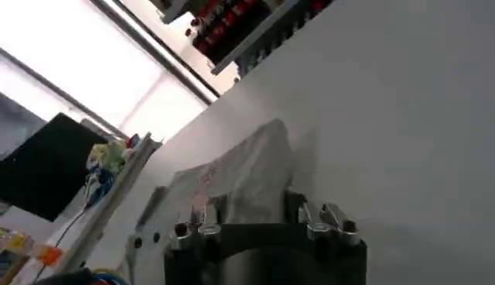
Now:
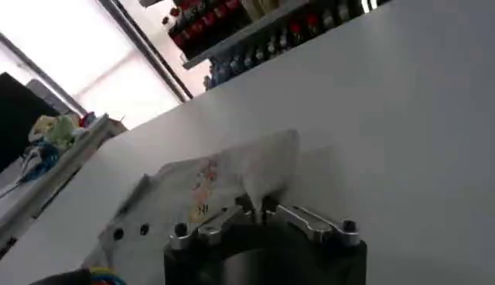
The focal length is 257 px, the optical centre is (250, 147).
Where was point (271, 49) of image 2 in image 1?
hidden
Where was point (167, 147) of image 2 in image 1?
[214, 138]
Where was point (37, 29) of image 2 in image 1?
[80, 72]
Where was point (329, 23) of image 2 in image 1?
out of view
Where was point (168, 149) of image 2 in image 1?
[215, 139]
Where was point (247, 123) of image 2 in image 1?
[294, 88]
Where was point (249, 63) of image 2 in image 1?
hidden
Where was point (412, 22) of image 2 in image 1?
out of view
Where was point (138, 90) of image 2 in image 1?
[173, 109]
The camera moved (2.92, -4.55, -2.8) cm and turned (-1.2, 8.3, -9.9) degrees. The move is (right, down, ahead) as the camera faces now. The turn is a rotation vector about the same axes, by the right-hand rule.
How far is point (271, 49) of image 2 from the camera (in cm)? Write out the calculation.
Same point in image 1: hidden, so can't triangulate
Depth: about 127.1 cm
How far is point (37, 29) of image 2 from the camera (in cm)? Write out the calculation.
Same point in image 1: (80, 72)
Lens distortion: small
With the camera's turn undone = (80, 72) rotated by (1.2, -8.3, 9.9) degrees = (38, 22)
Parallax in y = 22 - 29 = -7 px, too small to triangulate
Depth: about 225.0 cm
